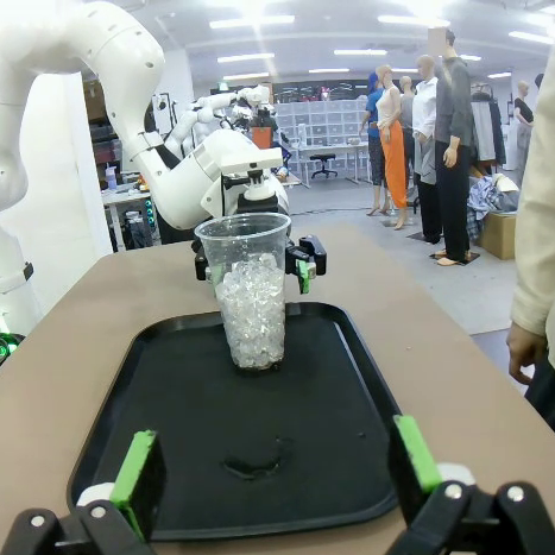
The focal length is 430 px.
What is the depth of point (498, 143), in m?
3.724
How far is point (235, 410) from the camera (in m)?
0.369
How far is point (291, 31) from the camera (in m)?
4.755
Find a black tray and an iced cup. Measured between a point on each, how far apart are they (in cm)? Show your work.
Black tray: pixel (307, 421), depth ≈ 33.9 cm
Iced cup: pixel (244, 244), depth ≈ 36.8 cm
Offset in the image plane ≈ 15.4 cm
Depth offset = 36.8 - 33.9 = 2.9 cm
Distance = √(offset in the image plane² + depth offset²) = √(15.4² + 2.9²) = 15.7 cm
